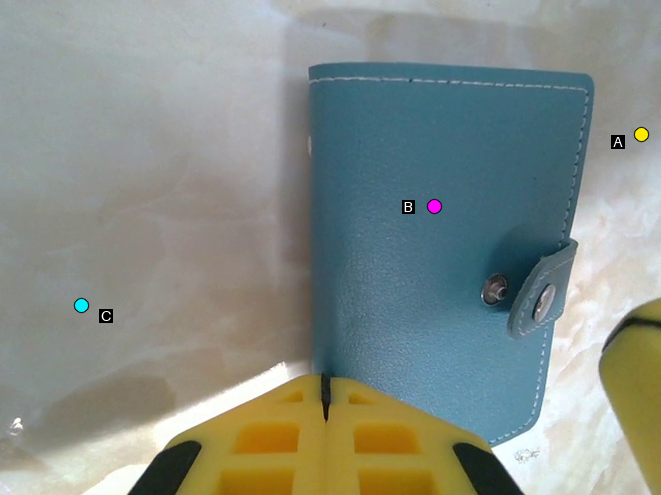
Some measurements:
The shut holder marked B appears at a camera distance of 4 inches.
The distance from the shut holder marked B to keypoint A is 4 inches.
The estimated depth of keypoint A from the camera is 6 inches.
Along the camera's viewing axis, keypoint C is 3 inches out.
